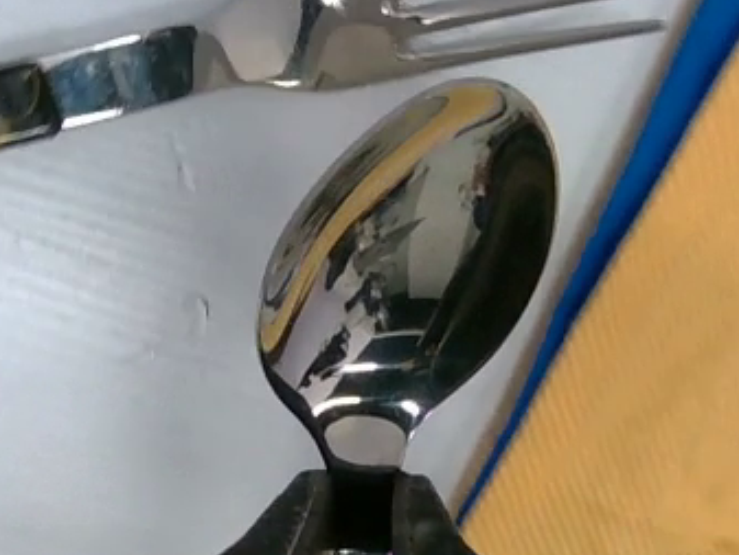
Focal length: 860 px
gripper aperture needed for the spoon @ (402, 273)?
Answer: 3.4 cm.
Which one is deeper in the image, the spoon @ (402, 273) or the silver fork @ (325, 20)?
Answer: The silver fork.
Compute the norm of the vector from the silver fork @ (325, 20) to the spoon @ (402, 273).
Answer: 5.8 cm.
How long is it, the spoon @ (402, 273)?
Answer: 5.2 cm.
